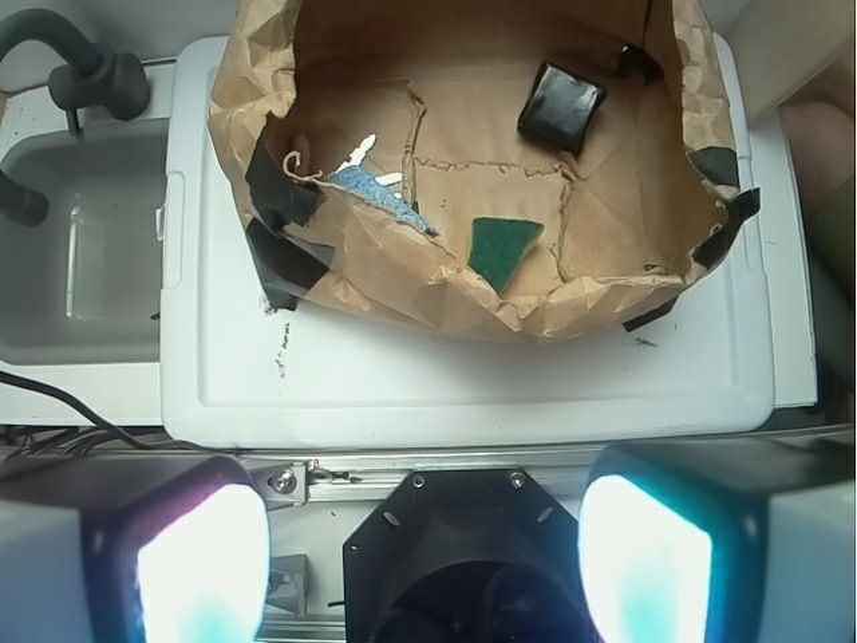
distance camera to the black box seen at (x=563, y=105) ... 27.5 cm
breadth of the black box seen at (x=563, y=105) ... 4.2 cm
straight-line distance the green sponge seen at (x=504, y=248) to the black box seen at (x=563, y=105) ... 10.2 cm
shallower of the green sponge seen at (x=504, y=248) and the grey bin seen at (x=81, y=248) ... the green sponge
